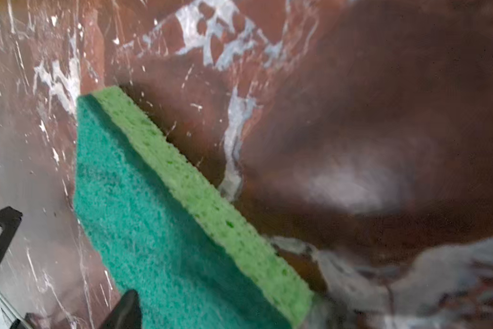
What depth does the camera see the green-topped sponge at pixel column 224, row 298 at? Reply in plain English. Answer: Close to 9 centimeters.
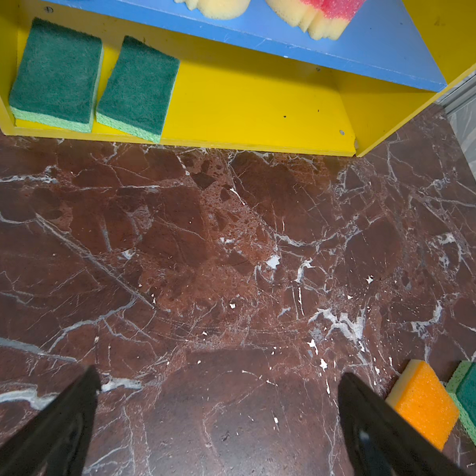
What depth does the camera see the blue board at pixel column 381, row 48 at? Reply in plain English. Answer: Close to 31 centimeters.
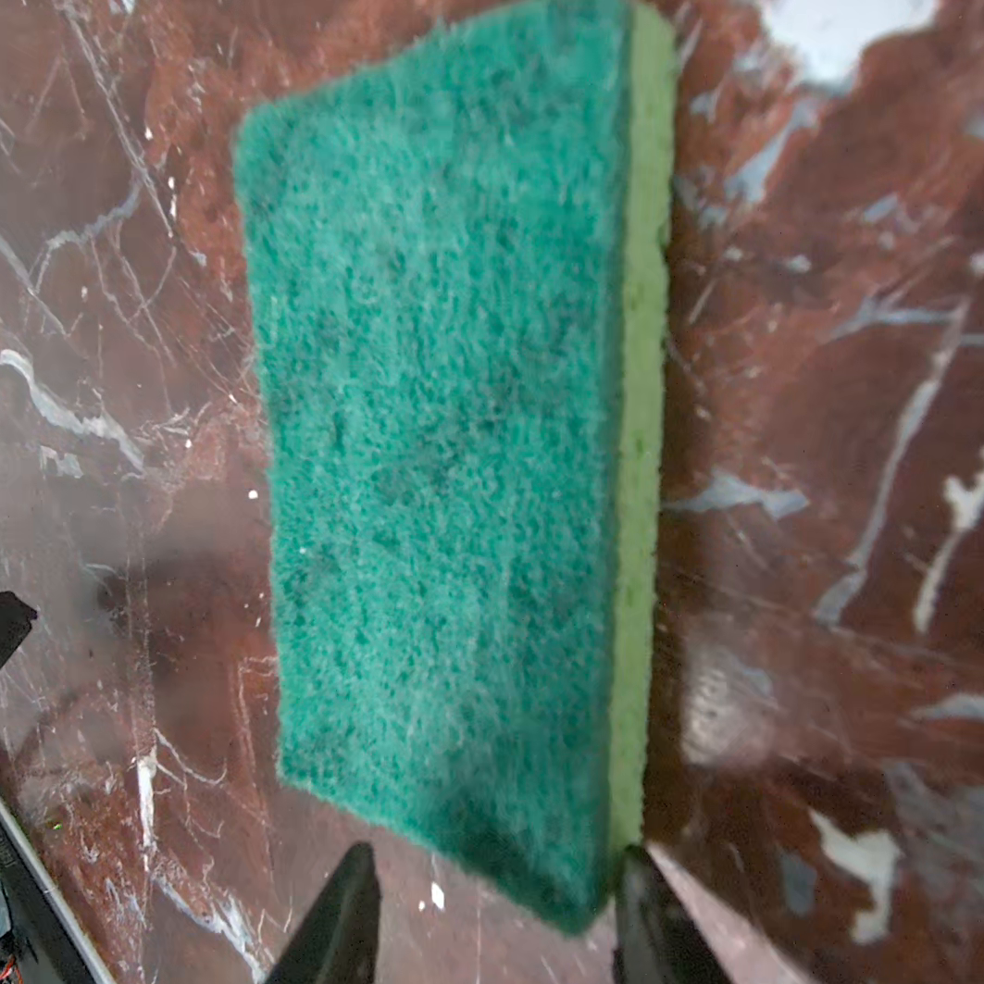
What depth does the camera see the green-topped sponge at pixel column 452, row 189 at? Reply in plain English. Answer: Close to 8 centimeters.
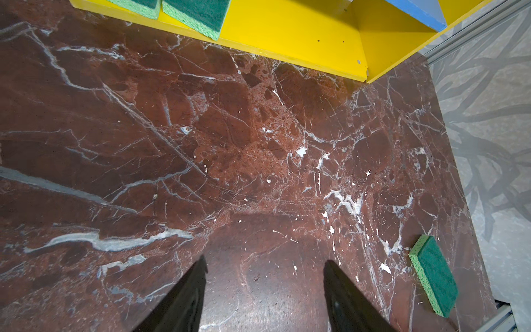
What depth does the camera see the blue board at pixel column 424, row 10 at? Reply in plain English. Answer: Close to 27 centimeters.
